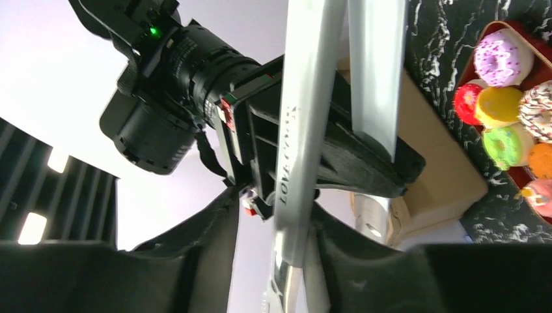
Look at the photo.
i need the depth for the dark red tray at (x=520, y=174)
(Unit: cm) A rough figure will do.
Maybe 40 centimeters.
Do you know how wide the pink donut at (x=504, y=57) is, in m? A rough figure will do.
My estimate is 0.07 meters.
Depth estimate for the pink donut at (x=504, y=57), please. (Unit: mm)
It's 325 millimeters away.
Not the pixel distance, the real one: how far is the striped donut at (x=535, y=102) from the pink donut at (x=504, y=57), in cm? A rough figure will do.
~6 centimeters
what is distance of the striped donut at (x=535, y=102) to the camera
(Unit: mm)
It's about 304 millimeters away.
